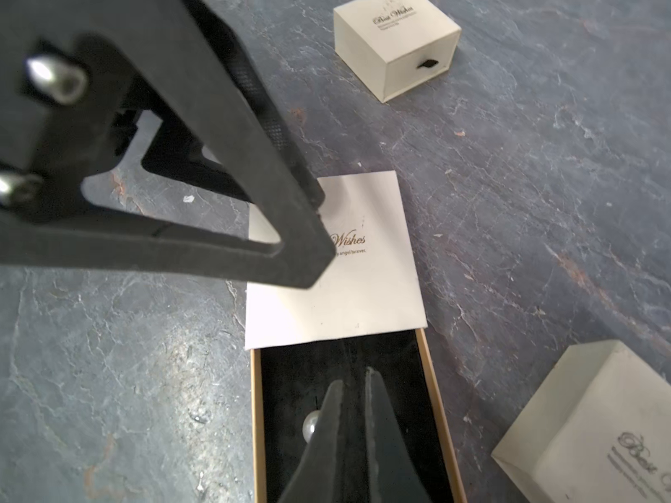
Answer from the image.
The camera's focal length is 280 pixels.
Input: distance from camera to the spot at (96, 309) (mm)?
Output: The depth is 190 mm.
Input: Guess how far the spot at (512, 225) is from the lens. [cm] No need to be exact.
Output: I'd estimate 20 cm.
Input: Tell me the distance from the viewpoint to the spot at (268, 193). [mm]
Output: The depth is 68 mm.
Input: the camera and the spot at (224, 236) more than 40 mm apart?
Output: yes
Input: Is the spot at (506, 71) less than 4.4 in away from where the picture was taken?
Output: no
